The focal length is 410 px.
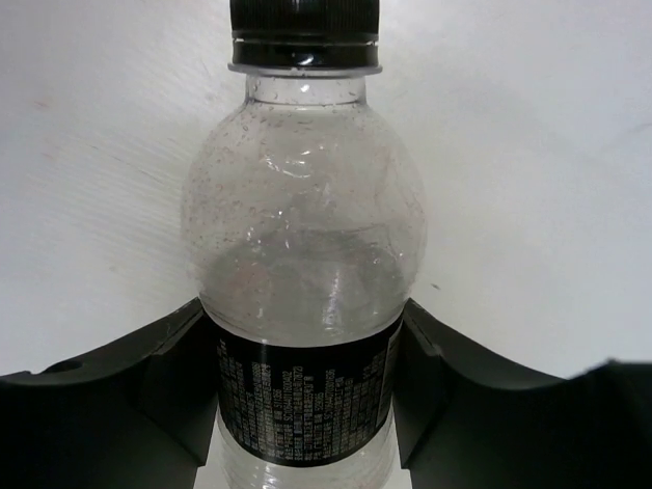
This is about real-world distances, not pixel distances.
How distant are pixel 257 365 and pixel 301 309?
0.02m

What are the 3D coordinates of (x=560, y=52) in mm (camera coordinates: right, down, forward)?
(108, -89, 188)

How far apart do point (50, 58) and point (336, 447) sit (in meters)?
0.19

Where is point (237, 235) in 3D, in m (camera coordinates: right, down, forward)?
(-0.021, -0.002, 0.097)

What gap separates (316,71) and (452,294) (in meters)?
0.17

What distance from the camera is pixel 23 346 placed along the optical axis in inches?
8.33

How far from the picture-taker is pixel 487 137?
19.7cm

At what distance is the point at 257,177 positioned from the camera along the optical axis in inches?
3.82

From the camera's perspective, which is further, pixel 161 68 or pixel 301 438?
pixel 161 68

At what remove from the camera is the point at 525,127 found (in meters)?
0.20

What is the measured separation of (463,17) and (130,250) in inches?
7.44

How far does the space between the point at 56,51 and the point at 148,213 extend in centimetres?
7.5

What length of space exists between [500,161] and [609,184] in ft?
0.21

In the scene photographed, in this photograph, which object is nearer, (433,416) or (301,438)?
(433,416)

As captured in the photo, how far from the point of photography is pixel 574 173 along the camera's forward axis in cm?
20.8

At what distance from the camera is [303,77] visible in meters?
0.09

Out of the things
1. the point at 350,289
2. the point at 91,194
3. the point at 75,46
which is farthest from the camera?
the point at 91,194

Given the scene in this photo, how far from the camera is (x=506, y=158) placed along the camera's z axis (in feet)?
0.66

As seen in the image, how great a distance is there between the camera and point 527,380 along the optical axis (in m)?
0.07

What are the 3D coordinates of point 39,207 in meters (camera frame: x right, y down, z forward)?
(-0.134, -0.018, 0.189)

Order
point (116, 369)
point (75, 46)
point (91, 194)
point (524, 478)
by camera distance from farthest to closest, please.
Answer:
point (91, 194)
point (75, 46)
point (116, 369)
point (524, 478)

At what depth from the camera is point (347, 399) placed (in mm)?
102

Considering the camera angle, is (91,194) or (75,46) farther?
(91,194)
